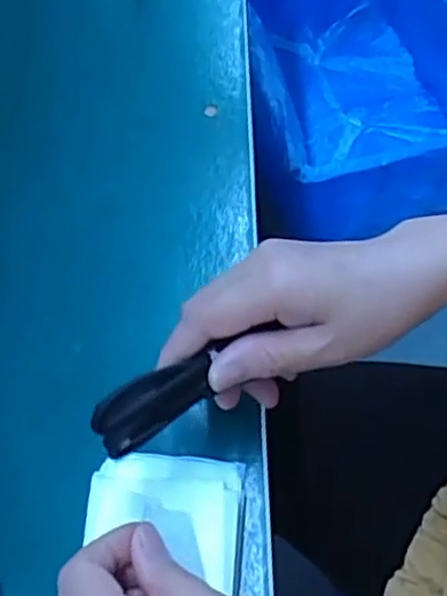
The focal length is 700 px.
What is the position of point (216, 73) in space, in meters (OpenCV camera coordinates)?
(-0.005, -0.174, 0.524)

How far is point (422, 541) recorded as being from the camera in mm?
399

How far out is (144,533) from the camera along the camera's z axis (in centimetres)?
33.6

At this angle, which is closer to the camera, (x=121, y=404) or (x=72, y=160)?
(x=121, y=404)

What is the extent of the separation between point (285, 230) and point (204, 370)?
0.858 m

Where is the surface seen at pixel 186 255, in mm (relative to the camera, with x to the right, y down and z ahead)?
(-24, -29, 458)

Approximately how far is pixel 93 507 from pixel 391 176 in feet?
2.885

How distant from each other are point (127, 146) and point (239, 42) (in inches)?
4.81

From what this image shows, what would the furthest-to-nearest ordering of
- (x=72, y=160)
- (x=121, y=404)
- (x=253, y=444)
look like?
(x=72, y=160), (x=253, y=444), (x=121, y=404)

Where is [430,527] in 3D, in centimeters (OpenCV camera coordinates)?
(10.8, 11.8, 39.7)

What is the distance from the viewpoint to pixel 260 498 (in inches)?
14.95

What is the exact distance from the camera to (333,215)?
1.167m

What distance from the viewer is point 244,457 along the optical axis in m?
0.392

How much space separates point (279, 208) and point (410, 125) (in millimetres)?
473

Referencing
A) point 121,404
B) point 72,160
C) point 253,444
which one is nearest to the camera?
point 121,404

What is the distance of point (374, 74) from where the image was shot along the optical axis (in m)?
1.527

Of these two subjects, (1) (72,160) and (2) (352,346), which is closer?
(2) (352,346)

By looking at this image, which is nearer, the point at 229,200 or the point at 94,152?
the point at 229,200

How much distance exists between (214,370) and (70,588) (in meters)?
0.107

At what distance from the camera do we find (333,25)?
62.04 inches

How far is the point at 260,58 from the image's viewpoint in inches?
47.39

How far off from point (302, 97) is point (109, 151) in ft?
3.596

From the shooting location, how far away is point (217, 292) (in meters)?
0.340
